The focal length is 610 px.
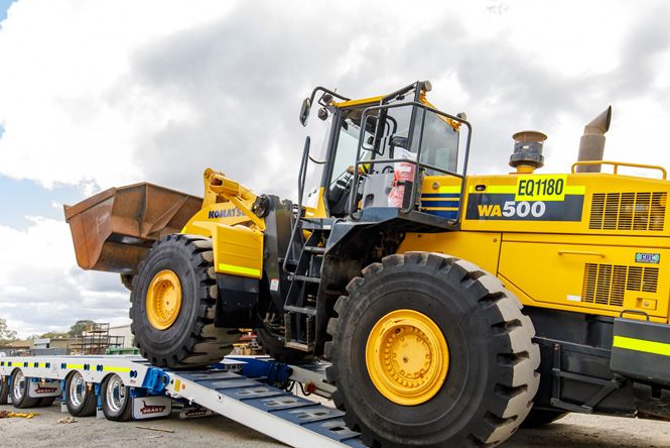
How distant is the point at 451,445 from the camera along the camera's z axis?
4.79 metres

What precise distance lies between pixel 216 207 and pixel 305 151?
200 cm

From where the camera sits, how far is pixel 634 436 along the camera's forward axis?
7.12 m

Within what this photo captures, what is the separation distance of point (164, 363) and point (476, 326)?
13.9ft

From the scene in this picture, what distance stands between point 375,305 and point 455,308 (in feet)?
2.75

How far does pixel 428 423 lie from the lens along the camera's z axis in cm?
490

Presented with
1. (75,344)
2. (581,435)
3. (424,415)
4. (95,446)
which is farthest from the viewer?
(75,344)

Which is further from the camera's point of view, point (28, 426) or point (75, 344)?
point (75, 344)

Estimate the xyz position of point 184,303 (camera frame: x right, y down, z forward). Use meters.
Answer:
(-1.78, 0.94, 7.26)

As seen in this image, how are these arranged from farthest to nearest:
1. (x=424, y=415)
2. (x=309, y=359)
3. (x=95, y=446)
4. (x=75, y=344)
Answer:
(x=75, y=344), (x=309, y=359), (x=95, y=446), (x=424, y=415)

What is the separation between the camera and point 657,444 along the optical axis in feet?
21.7

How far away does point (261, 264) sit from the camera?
7544 mm

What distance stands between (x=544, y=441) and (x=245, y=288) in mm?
3899

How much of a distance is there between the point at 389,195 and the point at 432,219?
0.48 meters

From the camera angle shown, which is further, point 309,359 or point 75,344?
point 75,344

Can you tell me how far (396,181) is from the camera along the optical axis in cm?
588

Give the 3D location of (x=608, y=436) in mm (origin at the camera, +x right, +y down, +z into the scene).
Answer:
(3342, 2594, 7119)

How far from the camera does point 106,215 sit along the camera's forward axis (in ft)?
29.2

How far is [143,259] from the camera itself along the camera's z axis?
340 inches

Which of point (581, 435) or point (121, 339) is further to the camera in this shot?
point (121, 339)

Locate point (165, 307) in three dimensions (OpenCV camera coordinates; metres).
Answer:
(-2.12, 1.05, 7.68)

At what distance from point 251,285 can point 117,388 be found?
2.30 metres

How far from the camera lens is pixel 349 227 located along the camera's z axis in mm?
6067
